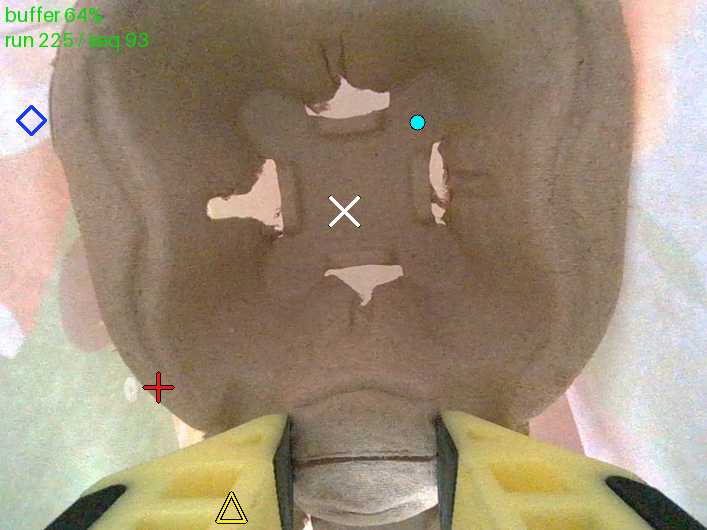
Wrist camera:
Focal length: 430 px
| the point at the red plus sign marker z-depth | 9.0 centimeters |
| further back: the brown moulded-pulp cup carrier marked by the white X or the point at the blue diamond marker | The point at the blue diamond marker |
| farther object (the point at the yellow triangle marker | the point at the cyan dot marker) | The point at the cyan dot marker |
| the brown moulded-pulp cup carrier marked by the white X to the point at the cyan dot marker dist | 2.9 centimeters |
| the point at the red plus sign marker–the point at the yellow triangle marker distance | 4.2 centimeters |
